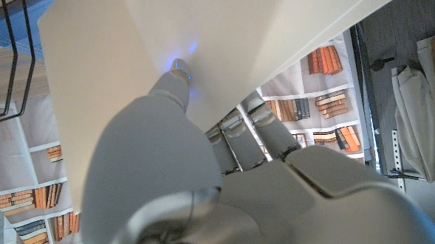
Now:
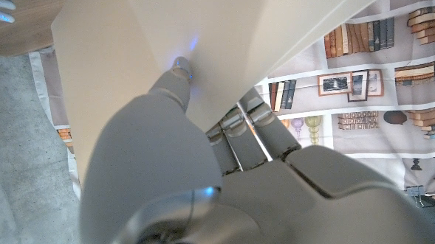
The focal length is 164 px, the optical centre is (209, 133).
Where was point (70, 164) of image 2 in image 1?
[7, 235]
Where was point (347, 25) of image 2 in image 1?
[279, 101]
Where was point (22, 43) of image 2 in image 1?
out of view
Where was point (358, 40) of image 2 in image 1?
[287, 112]
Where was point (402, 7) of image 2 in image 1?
[311, 92]
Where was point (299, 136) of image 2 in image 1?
hidden
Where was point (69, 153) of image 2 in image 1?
[7, 223]
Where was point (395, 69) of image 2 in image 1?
[313, 134]
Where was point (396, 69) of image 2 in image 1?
[314, 134]
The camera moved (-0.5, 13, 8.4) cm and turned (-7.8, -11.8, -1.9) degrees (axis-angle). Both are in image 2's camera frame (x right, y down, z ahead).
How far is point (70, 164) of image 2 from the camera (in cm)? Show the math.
Match in image 1: (7, 235)
Lens distortion: small, but non-square pixels can throw off triangulation
Depth by eye: about 87.3 cm
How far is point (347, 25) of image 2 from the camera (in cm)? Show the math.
Match in image 1: (279, 101)
Lens distortion: small, but non-square pixels can throw off triangulation
Depth by eye: about 59.0 cm
